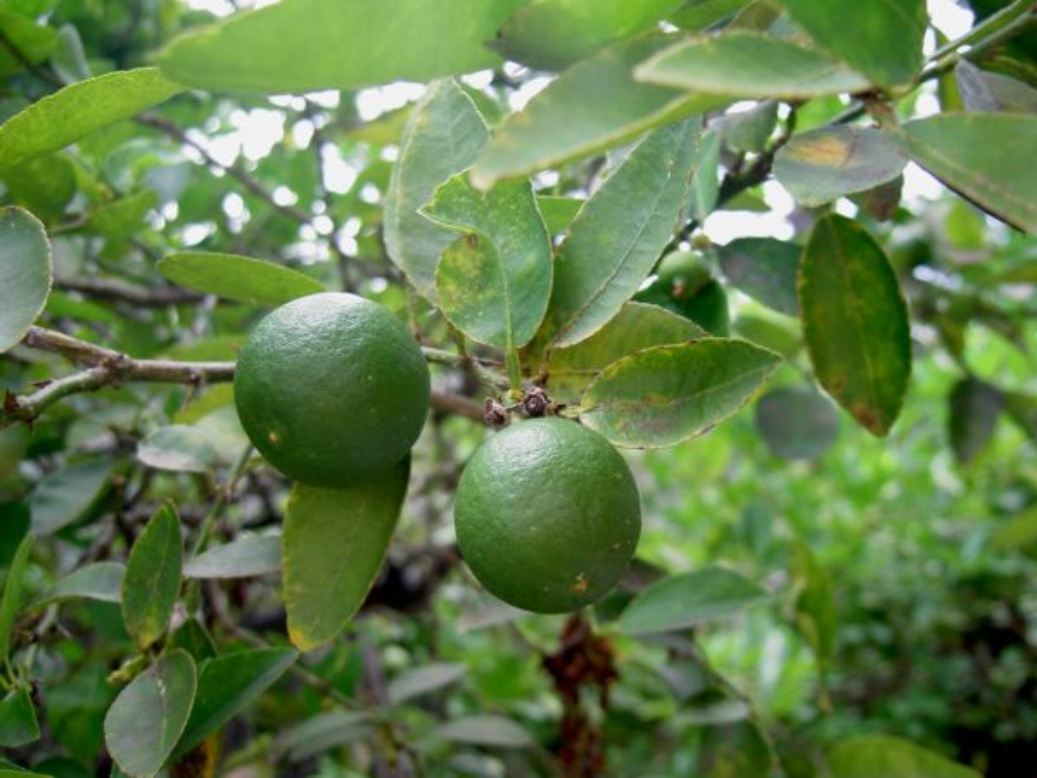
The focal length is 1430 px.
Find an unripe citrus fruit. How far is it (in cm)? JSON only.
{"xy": [332, 389], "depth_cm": 31.3}
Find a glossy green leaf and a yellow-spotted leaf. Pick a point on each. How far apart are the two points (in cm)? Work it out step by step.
Glossy green leaf: pixel (585, 114), depth ≈ 25.6 cm
Yellow-spotted leaf: pixel (674, 391), depth ≈ 31.8 cm
Difference in the image plane ≈ 5.5 cm
Depth difference = 31.8 - 25.6 = 6.2 cm
Total distance = √(difference in the image plane² + depth difference²) = √(5.5² + 6.2²) = 8.3 cm
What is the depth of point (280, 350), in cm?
31.6
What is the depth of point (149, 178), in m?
0.475
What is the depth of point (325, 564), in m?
0.341
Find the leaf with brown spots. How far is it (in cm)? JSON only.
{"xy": [854, 322], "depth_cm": 36.4}
